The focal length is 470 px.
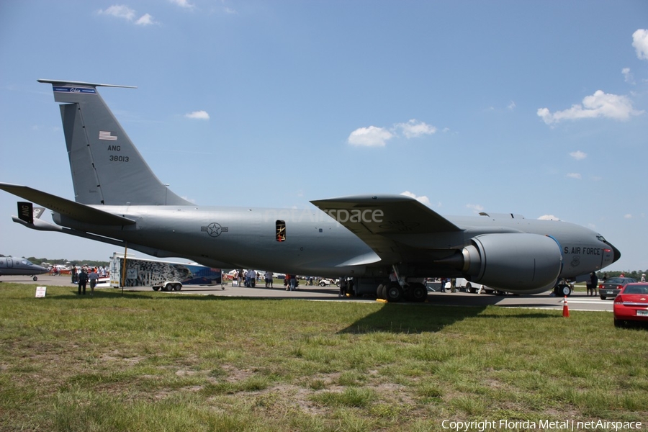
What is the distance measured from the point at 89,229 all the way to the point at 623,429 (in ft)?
55.3

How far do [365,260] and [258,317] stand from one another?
312 inches

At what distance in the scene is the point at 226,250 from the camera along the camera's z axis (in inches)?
703

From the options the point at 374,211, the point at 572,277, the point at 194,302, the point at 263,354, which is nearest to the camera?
the point at 263,354

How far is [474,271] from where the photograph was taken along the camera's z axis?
13.1 metres

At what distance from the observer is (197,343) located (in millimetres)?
7652

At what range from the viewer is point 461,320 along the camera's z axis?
37.1 ft

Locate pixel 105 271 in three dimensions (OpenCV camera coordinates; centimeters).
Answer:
(-2561, 654, 5484)

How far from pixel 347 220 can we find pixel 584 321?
20.7 ft

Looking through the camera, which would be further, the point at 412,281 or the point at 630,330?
the point at 412,281

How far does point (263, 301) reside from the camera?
16375mm

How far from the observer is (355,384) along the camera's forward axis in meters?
5.16

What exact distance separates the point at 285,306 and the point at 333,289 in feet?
60.3

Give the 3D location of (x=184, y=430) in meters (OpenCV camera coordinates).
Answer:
(-1.08, 1.66, 3.62)

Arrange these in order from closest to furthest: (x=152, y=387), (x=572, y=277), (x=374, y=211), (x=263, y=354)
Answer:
(x=152, y=387)
(x=263, y=354)
(x=374, y=211)
(x=572, y=277)

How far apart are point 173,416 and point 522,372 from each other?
13.4 ft

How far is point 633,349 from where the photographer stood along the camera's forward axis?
755 centimetres

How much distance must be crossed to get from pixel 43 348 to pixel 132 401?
3.50m

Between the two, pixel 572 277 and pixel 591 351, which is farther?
pixel 572 277

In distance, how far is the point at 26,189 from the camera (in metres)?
13.4

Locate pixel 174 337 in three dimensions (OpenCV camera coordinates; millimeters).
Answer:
(-2599, 2111, 8141)

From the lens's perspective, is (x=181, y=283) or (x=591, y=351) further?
(x=181, y=283)

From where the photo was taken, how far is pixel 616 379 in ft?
18.1
